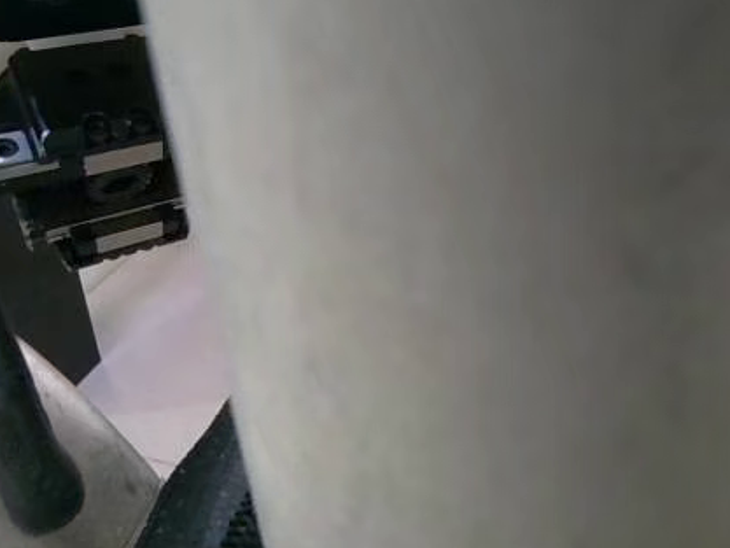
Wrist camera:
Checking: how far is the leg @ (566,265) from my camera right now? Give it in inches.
around 2 in
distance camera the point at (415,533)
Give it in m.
around 0.06 m
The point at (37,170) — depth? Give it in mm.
around 154 mm
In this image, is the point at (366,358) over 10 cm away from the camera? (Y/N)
N
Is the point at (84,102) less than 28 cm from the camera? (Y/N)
Y
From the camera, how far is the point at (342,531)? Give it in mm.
around 65 mm
